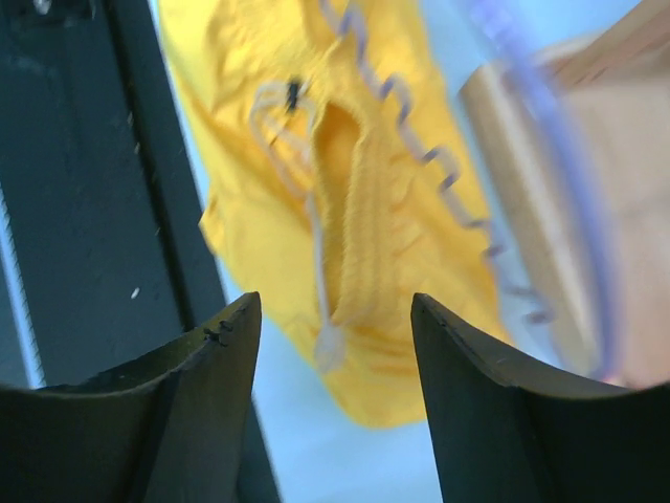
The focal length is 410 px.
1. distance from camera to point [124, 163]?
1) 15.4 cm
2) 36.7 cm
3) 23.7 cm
2) 36.7 cm
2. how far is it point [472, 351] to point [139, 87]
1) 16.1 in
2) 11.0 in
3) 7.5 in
1) 16.1 in
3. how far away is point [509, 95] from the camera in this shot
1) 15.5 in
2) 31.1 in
1) 15.5 in
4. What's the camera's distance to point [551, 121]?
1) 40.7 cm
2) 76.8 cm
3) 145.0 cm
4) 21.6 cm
1) 40.7 cm
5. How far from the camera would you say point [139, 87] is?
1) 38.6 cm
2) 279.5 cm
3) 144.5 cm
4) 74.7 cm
1) 38.6 cm
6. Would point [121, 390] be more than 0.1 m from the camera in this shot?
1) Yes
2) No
2) No
